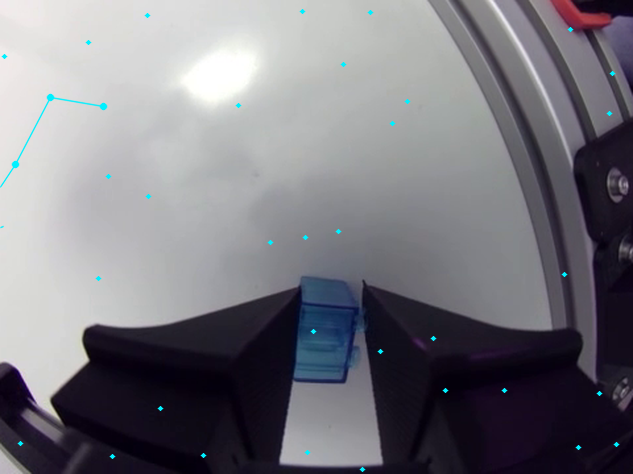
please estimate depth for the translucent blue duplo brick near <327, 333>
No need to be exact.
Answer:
About 103 millimeters.
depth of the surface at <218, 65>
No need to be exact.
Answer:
Close to 118 millimeters.
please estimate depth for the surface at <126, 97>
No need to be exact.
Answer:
I'd say 121 millimeters.
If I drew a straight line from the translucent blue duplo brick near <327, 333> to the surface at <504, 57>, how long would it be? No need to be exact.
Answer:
My estimate is 130 millimeters.
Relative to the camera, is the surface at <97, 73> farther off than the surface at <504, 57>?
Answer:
yes
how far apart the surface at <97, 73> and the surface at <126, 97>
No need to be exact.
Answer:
roughly 34 millimeters
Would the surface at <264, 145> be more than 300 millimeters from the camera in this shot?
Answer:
no
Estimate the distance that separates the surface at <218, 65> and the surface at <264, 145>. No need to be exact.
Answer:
roughly 48 millimeters
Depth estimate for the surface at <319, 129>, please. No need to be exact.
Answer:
That's 120 millimeters.
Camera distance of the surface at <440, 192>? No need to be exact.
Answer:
I'd estimate 121 millimeters.
